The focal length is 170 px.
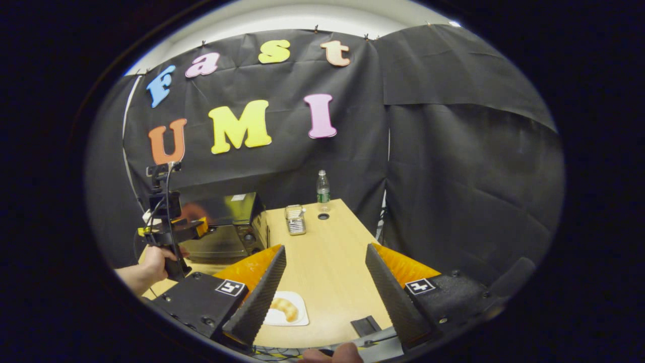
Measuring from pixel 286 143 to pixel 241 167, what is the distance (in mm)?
288

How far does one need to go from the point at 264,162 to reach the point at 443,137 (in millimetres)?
950

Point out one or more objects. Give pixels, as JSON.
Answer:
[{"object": "bread", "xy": [286, 308]}, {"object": "clear plastic bottle", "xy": [323, 189]}]

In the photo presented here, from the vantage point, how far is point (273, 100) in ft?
2.436

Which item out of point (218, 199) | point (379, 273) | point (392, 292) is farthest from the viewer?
point (218, 199)

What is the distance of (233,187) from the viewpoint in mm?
802

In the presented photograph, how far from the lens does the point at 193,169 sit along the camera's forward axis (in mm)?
692

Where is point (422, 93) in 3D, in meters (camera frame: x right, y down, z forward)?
(0.546, -0.581, 0.631)

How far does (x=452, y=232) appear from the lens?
0.609m

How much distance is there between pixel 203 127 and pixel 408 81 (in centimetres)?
122.2

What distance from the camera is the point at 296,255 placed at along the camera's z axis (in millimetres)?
505

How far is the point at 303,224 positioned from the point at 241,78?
0.934 meters

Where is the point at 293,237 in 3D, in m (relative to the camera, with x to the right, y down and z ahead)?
(-0.119, 0.233, 0.594)

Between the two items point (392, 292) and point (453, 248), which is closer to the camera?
point (392, 292)

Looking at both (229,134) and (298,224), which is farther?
(229,134)

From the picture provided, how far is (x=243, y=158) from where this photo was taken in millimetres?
785

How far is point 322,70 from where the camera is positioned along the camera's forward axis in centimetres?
76.4

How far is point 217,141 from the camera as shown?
710mm
